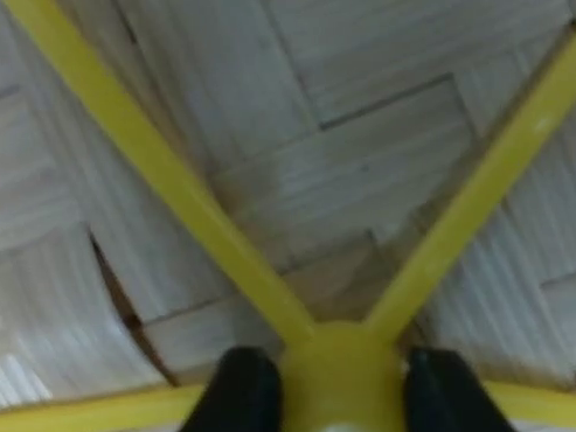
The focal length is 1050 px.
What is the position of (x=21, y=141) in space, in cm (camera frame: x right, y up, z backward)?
(-2.8, 0.8, -11.1)

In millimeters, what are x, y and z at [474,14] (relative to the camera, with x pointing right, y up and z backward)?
(19, 20, -105)

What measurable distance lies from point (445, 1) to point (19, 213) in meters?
0.05

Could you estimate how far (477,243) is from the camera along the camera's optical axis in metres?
0.12

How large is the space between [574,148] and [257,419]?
0.145ft

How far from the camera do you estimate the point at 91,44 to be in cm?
10.8

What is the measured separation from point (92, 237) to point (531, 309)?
0.163 ft

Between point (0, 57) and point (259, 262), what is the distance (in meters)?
0.03

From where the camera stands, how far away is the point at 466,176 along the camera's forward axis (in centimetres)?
11.1

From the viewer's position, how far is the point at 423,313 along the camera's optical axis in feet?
0.39

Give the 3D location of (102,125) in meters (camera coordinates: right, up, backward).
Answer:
(-0.019, 0.009, -0.108)

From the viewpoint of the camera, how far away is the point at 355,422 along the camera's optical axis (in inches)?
4.24

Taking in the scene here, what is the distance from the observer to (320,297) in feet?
0.38

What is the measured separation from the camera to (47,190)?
0.371 feet

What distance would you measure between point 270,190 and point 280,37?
0.02 m

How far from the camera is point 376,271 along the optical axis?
0.379 feet

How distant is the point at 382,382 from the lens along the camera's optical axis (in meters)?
0.11
